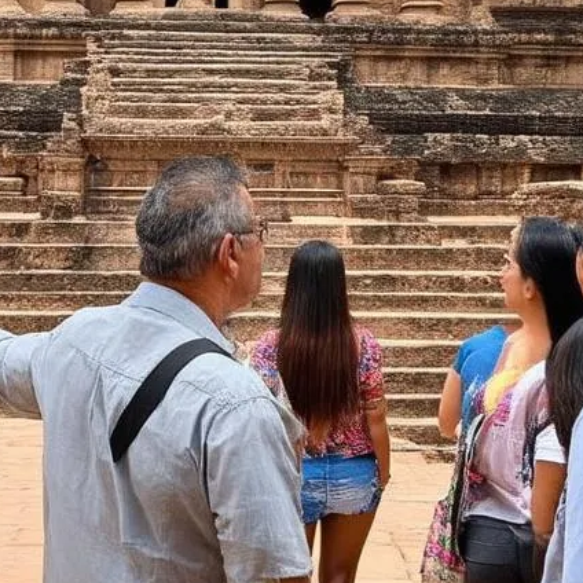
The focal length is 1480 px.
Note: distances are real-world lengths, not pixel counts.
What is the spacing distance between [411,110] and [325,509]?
1335 centimetres

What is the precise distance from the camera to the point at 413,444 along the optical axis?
36.9 ft

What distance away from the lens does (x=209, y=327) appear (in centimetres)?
281

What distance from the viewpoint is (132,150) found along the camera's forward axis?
15.9 metres

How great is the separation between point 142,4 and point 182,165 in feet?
63.2

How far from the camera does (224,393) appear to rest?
2.58 m

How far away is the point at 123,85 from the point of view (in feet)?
58.9

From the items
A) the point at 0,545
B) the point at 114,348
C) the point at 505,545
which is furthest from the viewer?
the point at 0,545

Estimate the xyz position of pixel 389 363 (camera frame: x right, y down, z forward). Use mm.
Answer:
(813, 594, 12277)

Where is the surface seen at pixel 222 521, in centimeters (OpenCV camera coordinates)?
(-12, 39, 255)

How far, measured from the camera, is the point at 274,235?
14394mm

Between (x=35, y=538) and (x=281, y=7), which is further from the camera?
(x=281, y=7)

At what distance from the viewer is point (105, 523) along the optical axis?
2.68 meters

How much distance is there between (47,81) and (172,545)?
19.0m

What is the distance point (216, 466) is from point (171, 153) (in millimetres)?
13476

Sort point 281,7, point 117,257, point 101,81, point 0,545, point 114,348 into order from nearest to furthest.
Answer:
point 114,348
point 0,545
point 117,257
point 101,81
point 281,7

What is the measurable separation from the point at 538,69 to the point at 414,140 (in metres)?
5.78

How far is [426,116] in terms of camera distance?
58.4 feet

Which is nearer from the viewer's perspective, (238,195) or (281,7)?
(238,195)

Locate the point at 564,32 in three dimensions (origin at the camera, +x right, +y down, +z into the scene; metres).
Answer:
(3.94, -3.74, 21.16)

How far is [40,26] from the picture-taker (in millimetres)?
20990

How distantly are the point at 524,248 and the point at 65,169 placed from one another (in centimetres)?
1177

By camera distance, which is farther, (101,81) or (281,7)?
(281,7)
